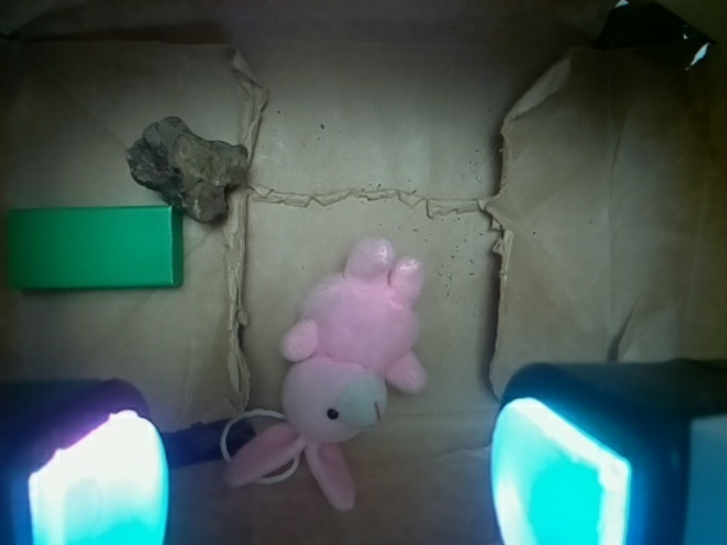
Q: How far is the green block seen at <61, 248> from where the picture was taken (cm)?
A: about 17 cm
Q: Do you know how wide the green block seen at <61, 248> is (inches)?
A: about 1 in
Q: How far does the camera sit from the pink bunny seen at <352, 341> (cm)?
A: about 16 cm
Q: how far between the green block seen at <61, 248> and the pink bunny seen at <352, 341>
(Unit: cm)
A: about 11 cm
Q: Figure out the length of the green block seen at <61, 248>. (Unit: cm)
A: about 6 cm
